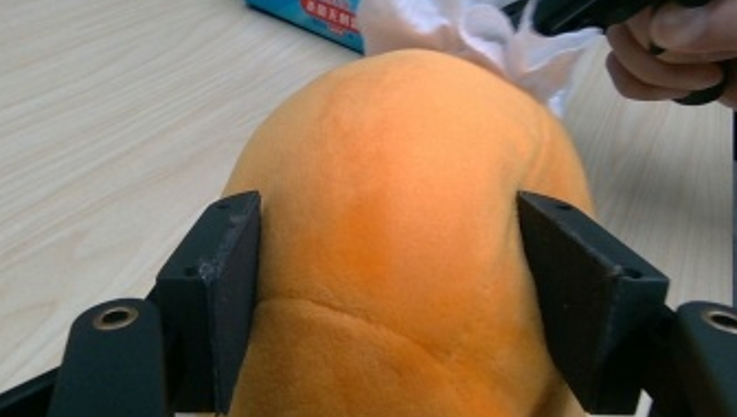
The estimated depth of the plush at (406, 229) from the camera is 3.3 inches.
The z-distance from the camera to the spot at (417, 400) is 3.0 inches.
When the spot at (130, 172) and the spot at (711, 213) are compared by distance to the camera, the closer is the spot at (130, 172).
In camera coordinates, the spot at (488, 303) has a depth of 3.3 inches.
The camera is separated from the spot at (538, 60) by 5.6 inches.
